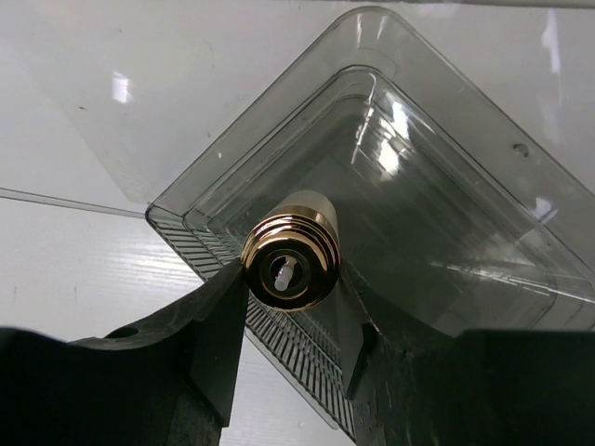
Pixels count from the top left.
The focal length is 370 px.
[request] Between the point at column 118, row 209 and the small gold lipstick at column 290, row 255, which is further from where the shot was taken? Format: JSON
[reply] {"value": "point at column 118, row 209"}
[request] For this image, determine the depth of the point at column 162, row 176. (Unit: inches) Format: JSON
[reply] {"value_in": 14.3}
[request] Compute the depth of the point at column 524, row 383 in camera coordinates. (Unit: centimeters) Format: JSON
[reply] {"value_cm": 3.1}
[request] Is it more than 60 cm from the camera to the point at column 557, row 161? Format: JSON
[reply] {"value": false}
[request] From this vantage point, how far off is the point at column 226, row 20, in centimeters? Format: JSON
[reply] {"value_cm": 37.0}
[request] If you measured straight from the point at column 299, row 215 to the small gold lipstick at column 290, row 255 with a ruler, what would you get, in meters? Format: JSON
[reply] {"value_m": 0.017}
